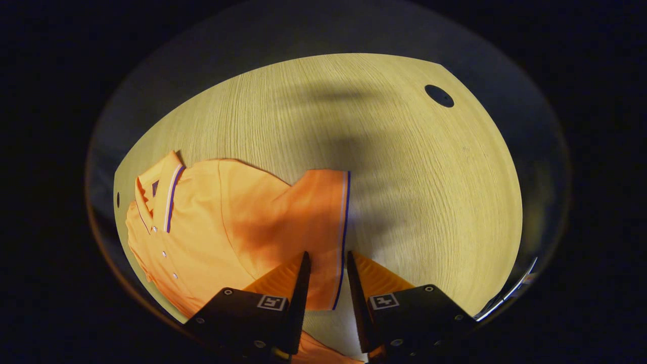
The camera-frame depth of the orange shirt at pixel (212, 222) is 13.1 centimetres.
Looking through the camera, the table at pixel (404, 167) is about 13.9 centimetres away.
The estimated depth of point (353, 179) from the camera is 14.0 centimetres.
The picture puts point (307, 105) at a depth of 15.6 centimetres.
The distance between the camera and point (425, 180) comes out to 13.6 centimetres.
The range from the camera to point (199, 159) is 14.8 centimetres.
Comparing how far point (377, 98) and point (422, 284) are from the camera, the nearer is point (422, 284).
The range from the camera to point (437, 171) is 13.7 centimetres.
